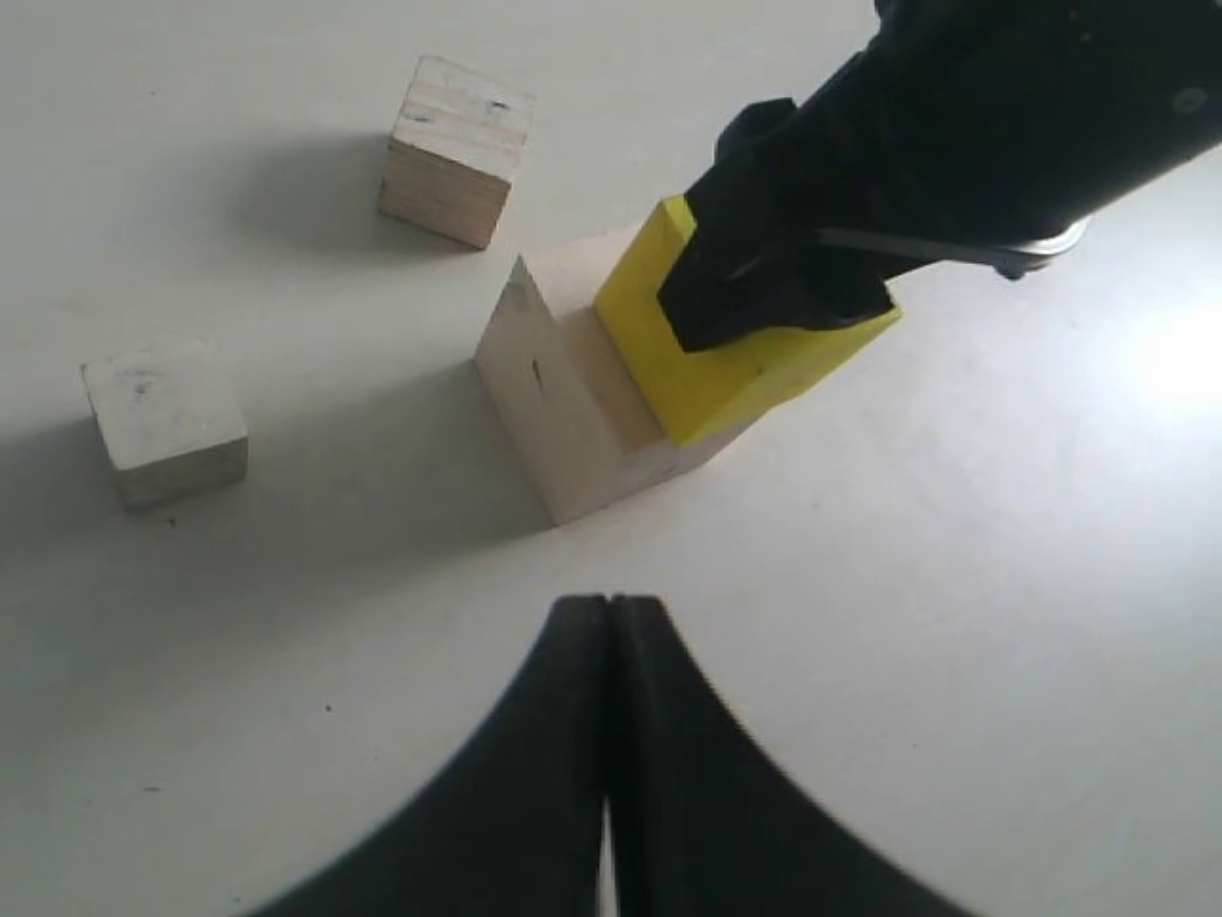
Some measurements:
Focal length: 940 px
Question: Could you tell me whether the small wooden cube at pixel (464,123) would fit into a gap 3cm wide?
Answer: No

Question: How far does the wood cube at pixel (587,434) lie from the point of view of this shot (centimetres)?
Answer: 31.8cm

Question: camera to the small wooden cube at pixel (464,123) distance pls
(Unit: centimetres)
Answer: 37.6cm

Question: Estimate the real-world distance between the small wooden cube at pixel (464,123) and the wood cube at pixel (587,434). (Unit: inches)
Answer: 5.7in

